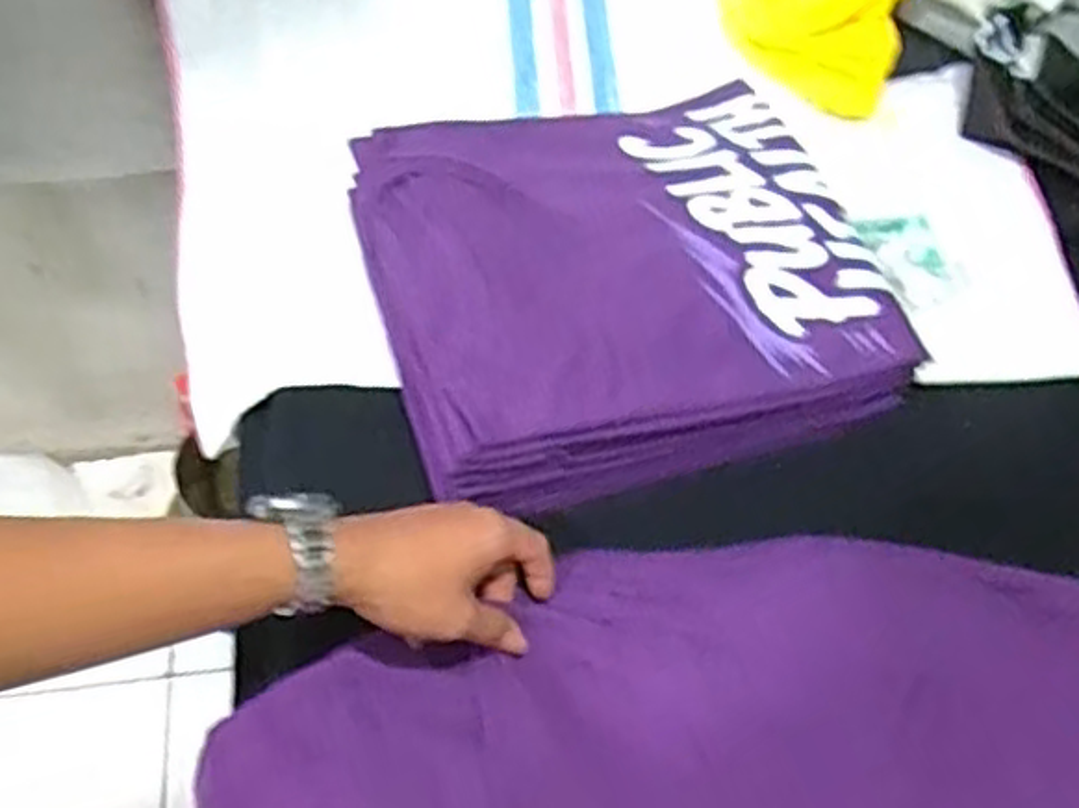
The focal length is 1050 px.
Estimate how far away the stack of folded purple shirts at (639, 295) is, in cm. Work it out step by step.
Opposite edges: (404, 400), (880, 267)
Physical size ≈ 34.6 cm
Apparent size = √((880 − 404)² + (400 − 267)²) = 494 px
Depth = focal length × physical size ÷ apparent size = 1050 × 34.6 ÷ 494 = 73.5 cm
